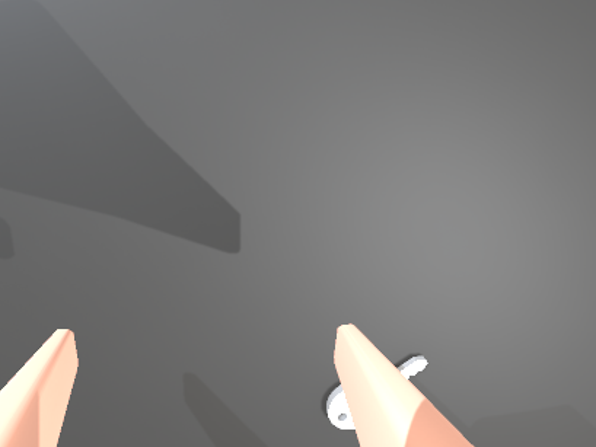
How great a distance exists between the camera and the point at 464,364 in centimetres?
19.1

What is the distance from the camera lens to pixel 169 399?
171 mm

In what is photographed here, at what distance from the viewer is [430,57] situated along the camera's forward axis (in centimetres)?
14.7

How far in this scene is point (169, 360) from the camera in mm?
165

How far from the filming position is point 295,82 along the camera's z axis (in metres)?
0.142

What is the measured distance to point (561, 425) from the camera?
0.724 ft

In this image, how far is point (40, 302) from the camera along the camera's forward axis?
149 mm

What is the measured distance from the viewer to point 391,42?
143 mm

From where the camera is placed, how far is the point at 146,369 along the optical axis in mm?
165
